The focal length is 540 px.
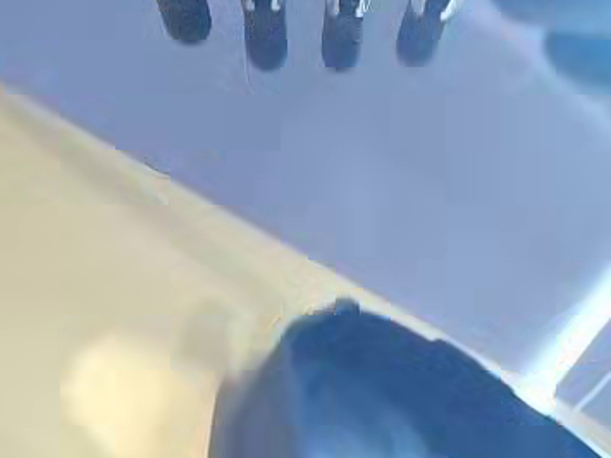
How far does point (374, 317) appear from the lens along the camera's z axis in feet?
0.533

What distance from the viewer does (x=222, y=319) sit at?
0.665 ft

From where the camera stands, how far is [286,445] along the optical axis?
9.3cm

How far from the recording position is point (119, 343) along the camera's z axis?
0.156 m

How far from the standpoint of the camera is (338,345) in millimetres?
135

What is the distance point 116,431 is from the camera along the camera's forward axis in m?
0.125

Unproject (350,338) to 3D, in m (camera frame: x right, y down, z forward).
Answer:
(0.012, 0.028, 0.142)

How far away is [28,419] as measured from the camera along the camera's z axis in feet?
0.376

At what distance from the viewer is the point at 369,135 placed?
63.2 cm

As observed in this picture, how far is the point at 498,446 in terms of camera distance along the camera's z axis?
0.145 meters
